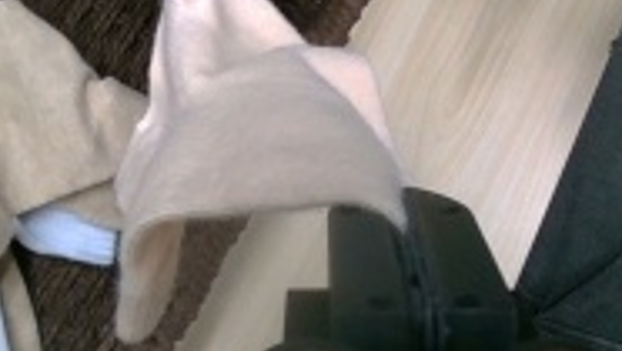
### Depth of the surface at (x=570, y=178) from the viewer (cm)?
The surface at (x=570, y=178) sits about 46.0 centimeters away.

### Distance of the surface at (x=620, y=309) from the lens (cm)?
It's roughly 46.0 centimeters from the lens.

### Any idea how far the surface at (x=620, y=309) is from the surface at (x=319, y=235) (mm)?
My estimate is 232 millimeters.

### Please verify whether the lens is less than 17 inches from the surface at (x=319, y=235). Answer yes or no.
Yes.

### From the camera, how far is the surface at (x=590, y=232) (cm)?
I'd say 46.4 centimeters.

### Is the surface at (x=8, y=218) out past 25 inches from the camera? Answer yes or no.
No.

